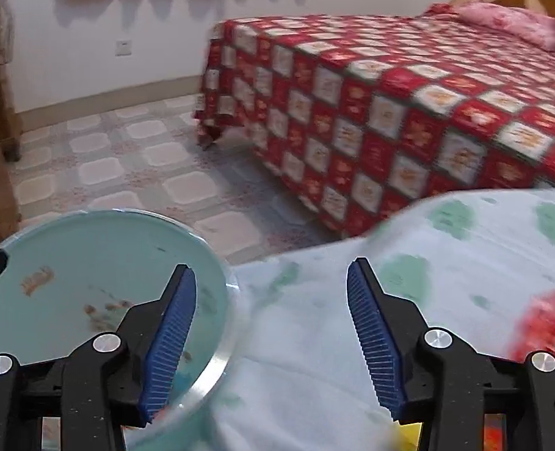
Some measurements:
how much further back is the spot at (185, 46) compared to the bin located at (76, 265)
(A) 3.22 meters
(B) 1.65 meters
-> (B) 1.65 meters
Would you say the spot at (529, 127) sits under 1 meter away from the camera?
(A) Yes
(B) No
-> (A) Yes
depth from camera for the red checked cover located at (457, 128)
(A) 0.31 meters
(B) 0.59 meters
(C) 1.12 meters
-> (B) 0.59 meters
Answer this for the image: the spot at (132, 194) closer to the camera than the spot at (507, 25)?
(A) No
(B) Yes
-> (B) Yes
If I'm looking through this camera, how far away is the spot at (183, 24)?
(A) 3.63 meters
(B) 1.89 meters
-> (B) 1.89 meters
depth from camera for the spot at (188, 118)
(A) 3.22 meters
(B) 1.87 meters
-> (B) 1.87 meters
